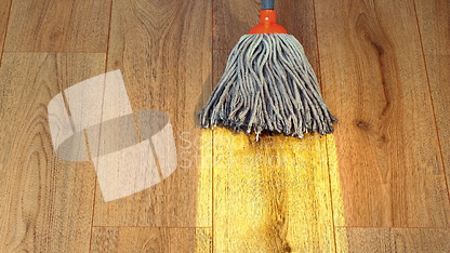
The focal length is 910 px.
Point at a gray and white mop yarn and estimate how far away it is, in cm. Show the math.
Pixel: (268, 90)
Endpoints: (217, 83), (323, 101)
Size in pixels = sqrt((323 - 217)^2 + (101 - 83)^2) = 108 px
Physical size: about 18.2 cm
Distance = focal length * physical size / size in pixels = 910 * 18.2 / 108 = 153.4 cm
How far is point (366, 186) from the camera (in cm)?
153.0
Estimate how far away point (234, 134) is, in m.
1.577
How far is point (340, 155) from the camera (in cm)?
155.7
